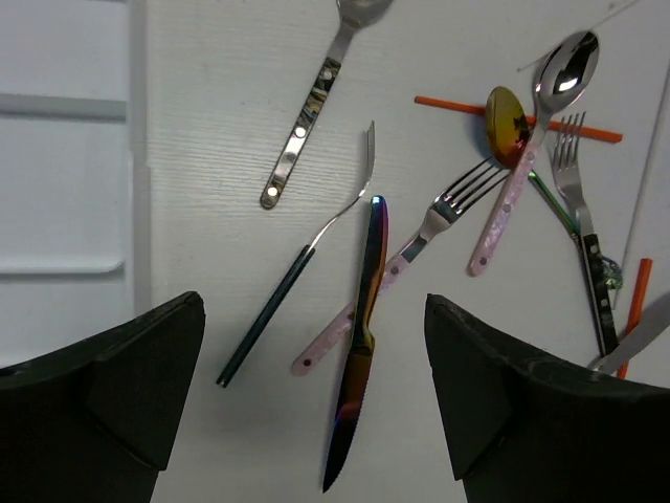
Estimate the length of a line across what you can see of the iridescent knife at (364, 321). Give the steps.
Actual span ≈ 20.4 cm
Endpoints: (338, 474), (385, 200)
Span in pixels = √((385 - 338)² + (474 - 200)²) = 278 px
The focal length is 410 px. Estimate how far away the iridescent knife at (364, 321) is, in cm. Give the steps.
Depth = focal length × actual span / span in pixels = 410 × 20.4 / 278 = 30.1 cm
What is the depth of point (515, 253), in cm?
33.4
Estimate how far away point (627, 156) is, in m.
0.354
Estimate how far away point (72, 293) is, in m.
0.268
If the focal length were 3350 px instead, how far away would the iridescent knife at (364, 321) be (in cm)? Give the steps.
Depth = focal length × actual span / span in pixels = 3350 × 20.4 / 278 = 245.8 cm
